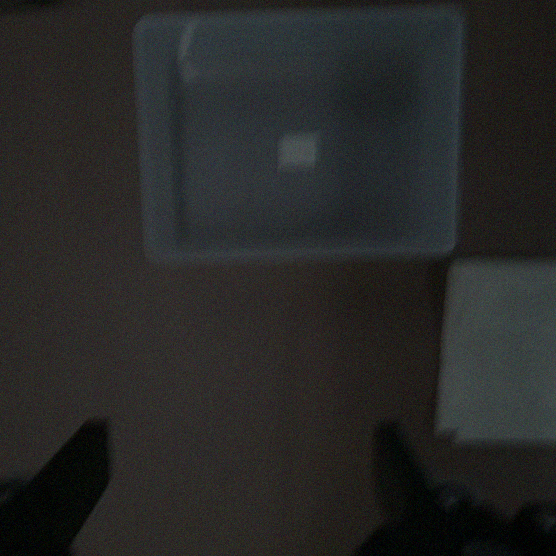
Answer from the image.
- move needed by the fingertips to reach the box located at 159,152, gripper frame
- 11.9 centimetres left; 15.2 centimetres up; 36.1 centimetres forward.
